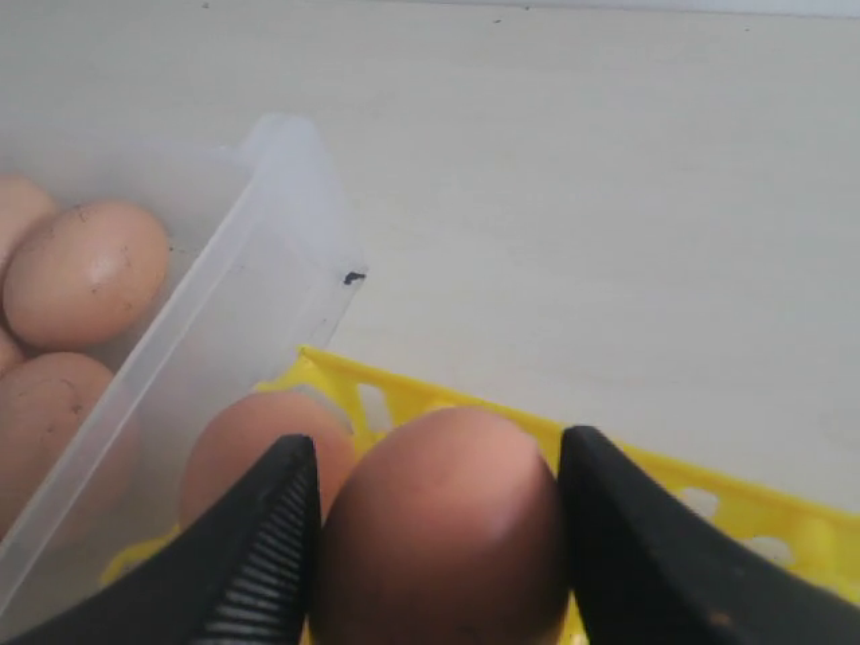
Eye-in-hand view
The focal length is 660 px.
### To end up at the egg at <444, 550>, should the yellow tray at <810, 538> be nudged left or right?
left

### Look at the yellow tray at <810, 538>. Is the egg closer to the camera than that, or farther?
closer

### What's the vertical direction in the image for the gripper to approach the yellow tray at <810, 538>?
down

